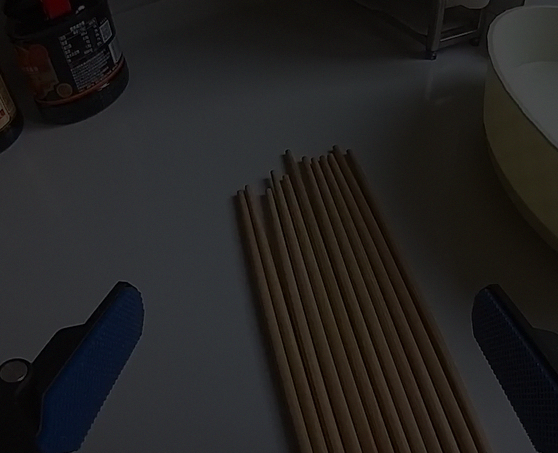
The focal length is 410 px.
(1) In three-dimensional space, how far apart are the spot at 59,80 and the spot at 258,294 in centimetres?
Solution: 25.4
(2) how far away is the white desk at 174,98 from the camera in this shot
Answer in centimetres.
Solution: 35.0
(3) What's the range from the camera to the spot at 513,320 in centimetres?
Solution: 8.3
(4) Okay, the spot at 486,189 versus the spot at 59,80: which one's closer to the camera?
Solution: spot at 486,189
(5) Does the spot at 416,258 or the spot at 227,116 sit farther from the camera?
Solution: spot at 227,116
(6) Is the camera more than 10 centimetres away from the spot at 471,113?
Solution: yes
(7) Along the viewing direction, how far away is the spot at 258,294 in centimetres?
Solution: 22.7
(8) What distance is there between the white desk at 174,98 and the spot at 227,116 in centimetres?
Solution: 6.1
